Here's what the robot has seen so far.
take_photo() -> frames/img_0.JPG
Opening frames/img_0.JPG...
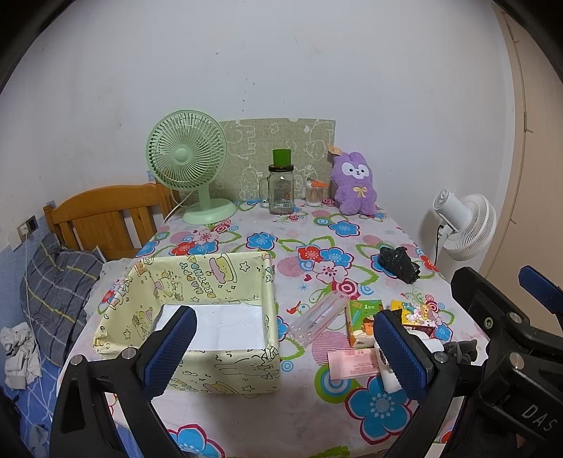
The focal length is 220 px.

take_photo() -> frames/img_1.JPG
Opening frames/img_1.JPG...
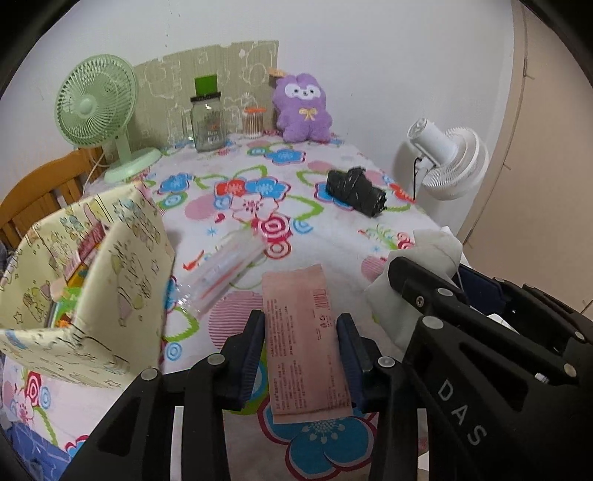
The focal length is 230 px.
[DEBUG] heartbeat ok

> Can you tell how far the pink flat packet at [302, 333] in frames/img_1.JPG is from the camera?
About 4.5in
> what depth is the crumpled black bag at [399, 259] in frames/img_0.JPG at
About 14.8in
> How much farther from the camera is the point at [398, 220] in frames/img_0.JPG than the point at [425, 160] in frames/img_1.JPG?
8.5in
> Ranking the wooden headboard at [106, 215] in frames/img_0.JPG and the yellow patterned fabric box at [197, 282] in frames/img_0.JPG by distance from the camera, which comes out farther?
The wooden headboard
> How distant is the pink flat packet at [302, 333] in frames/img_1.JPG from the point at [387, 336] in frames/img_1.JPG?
About 3.9in
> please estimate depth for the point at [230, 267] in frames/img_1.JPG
About 7.8in
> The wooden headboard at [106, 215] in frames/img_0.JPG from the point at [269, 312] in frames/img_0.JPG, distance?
About 36.9in
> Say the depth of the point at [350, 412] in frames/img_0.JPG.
About 7.2in
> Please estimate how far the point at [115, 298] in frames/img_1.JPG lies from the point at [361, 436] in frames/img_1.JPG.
About 7.3in
